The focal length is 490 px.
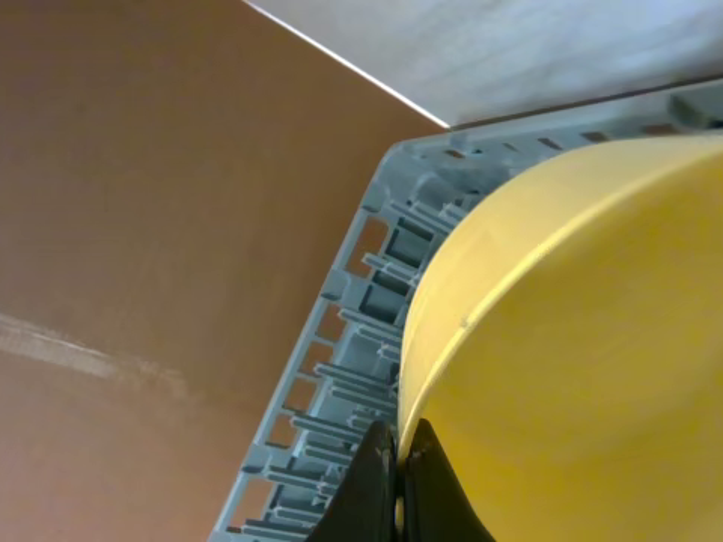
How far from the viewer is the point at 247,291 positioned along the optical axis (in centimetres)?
58.9

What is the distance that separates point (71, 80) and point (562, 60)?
46.5cm

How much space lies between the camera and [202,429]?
59.9cm

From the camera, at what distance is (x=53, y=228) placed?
52.5 centimetres

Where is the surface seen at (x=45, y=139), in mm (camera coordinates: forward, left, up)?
(511, 311, 131)

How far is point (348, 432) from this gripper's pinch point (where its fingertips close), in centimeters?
40.4

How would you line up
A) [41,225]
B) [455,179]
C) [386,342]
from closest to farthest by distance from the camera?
[455,179] < [386,342] < [41,225]

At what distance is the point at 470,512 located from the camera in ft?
0.20

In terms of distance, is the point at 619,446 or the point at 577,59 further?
the point at 577,59

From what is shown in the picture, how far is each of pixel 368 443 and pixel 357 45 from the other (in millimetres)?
515

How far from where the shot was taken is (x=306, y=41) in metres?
0.56

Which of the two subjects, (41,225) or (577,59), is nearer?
(577,59)

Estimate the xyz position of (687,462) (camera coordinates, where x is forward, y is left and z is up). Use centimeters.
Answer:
(14.5, -10.4, -6.1)

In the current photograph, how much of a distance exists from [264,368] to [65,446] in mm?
222

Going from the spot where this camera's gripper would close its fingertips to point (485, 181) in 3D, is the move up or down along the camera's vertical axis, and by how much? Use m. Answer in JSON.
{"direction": "up", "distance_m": 0.108}

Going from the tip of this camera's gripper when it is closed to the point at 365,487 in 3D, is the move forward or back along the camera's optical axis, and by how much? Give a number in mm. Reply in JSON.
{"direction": "back", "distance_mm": 28}

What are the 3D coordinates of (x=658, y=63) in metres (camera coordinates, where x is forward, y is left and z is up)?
(0.305, -0.197, 0.137)

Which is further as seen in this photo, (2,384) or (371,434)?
(2,384)

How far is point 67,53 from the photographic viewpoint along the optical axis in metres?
0.51

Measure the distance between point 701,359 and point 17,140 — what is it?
0.59 meters

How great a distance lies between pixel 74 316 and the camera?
21.36 inches

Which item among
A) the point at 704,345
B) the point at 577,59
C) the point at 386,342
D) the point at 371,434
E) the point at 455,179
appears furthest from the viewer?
the point at 386,342

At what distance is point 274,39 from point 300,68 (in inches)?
1.56

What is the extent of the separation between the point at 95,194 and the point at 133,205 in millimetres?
36

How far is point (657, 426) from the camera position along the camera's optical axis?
152 mm

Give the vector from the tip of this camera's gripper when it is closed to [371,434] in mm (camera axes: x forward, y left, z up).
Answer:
(-10, 6, 6)

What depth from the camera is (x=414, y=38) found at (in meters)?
0.44
